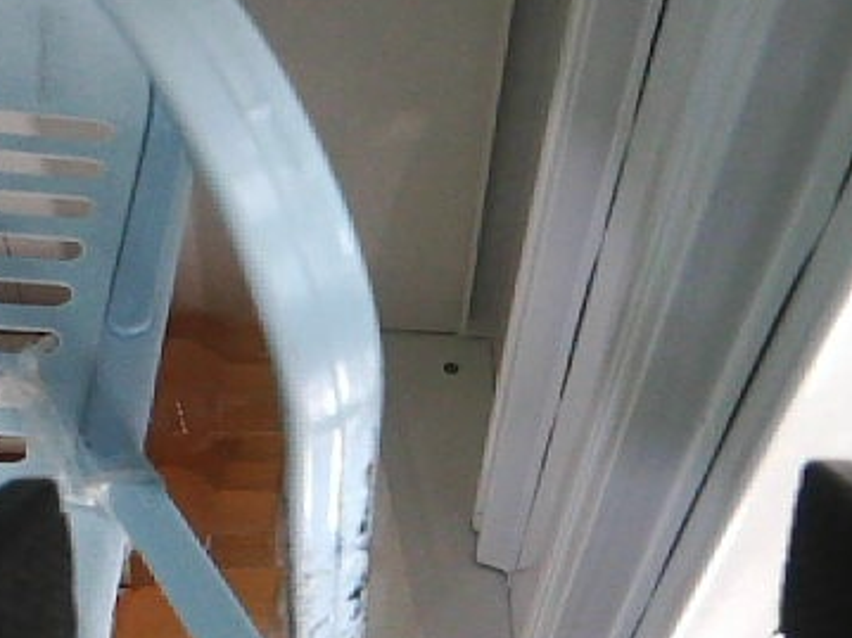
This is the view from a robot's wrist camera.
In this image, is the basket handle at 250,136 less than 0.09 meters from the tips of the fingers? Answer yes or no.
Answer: yes
